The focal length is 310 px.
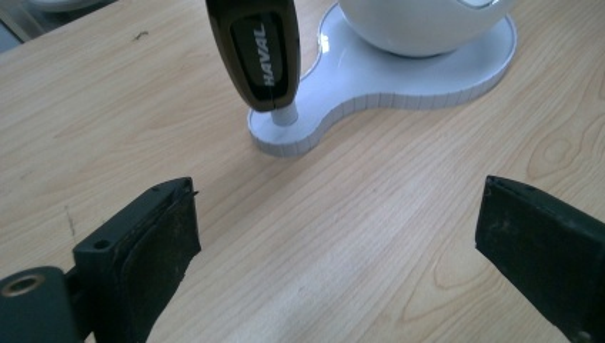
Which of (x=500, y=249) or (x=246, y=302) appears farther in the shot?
(x=246, y=302)

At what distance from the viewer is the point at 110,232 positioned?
0.062m

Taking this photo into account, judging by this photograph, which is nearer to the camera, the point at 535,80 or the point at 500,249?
the point at 500,249

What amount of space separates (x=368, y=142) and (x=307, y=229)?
3.18 inches

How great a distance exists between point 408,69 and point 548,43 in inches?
5.27

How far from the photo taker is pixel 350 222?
0.199 m

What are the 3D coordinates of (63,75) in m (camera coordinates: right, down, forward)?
(-0.249, -0.100, 0.319)

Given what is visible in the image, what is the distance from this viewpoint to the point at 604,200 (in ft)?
0.617

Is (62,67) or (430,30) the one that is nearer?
(430,30)

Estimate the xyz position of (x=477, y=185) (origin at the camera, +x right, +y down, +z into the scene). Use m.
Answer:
(0.114, 0.009, 0.202)

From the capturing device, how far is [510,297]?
6.50 inches

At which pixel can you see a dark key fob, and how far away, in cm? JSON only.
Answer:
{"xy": [254, 49], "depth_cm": 15.6}

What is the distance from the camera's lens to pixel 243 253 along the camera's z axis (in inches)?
7.72

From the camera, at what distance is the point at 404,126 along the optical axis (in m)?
0.234

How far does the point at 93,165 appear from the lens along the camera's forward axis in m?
0.250

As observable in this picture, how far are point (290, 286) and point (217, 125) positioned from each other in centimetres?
14.5

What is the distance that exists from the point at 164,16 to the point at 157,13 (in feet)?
0.045

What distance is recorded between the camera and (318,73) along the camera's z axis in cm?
25.8
